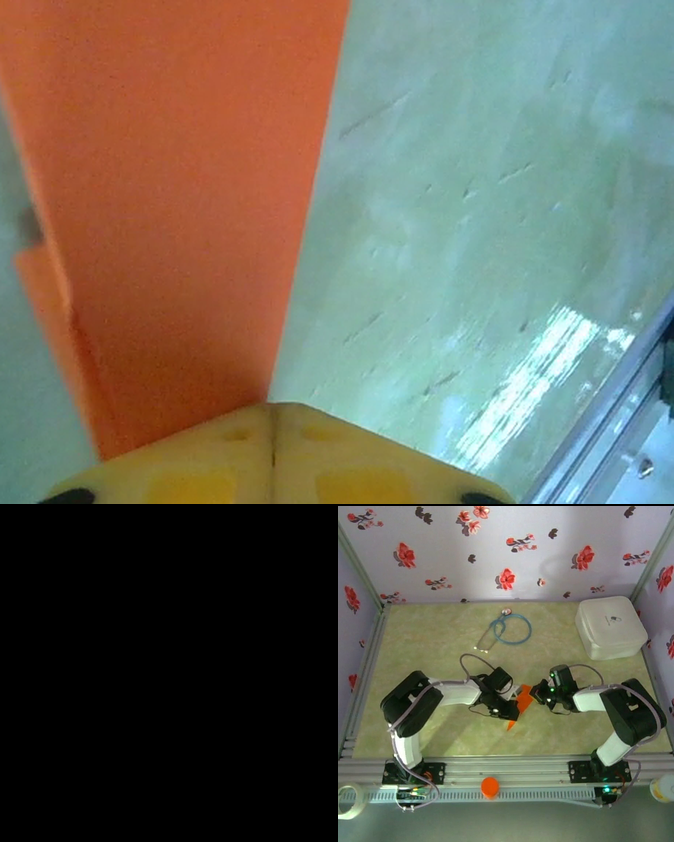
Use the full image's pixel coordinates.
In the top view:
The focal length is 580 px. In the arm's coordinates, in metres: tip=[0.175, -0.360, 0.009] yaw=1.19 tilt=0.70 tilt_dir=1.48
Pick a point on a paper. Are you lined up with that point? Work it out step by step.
Paper: at (182, 132)
Spot straight below the gripper: (274, 397)
Offset right in the image ≈ -0.017 m
Offset up in the image ≈ 0.047 m
Image right, in the arm's axes = (cos(yaw), sin(yaw)) = (cos(1.19), sin(1.19)) = (0.372, 0.928)
Image up, in the arm's axes = (-sin(yaw), cos(yaw)) = (-0.928, 0.372)
Move = offset right × image right + offset up × image up = -0.017 × (0.372, 0.928) + 0.047 × (-0.928, 0.372) = (-0.050, 0.002) m
Goal = tip + move = (0.175, -0.360) + (-0.050, 0.002) = (0.125, -0.358) m
Length of the move = √((-0.050)² + 0.002²) = 0.050 m
Lined up (within 0.02 m)? 0.050 ≥ 0.02, so no
